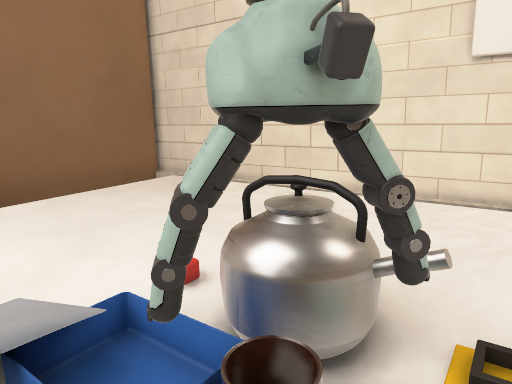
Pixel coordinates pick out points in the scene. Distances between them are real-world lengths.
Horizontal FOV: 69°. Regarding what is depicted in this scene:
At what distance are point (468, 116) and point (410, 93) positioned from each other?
19.5 cm

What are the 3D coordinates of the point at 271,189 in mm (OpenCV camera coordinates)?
(62, -10, 1495)

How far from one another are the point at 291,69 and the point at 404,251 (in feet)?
0.502

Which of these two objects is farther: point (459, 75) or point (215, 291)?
point (459, 75)

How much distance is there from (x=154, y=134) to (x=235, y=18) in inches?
29.46

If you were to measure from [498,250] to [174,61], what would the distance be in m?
1.613

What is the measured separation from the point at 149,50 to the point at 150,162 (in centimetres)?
58.4

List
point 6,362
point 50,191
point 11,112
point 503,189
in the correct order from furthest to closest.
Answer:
1. point 50,191
2. point 11,112
3. point 503,189
4. point 6,362

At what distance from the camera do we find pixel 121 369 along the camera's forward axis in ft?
1.464

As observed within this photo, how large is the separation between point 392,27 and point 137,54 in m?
1.228

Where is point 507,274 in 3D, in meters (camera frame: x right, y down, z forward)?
(0.459, 0.150, 0.683)

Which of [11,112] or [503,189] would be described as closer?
[503,189]

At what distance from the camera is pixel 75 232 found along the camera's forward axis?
0.994 m

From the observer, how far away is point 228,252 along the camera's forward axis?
46.8 centimetres

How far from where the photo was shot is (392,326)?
527 millimetres

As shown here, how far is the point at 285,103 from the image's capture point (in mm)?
215

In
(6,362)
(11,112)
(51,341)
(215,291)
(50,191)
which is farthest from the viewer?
(50,191)

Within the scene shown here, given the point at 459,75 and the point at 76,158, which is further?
the point at 76,158

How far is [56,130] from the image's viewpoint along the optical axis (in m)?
1.590

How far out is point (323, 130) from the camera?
1.469 metres

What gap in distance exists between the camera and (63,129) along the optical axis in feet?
5.294

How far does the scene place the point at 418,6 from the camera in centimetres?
120.1

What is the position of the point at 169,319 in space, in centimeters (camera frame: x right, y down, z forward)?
(-5.5, 8.1, 23.6)
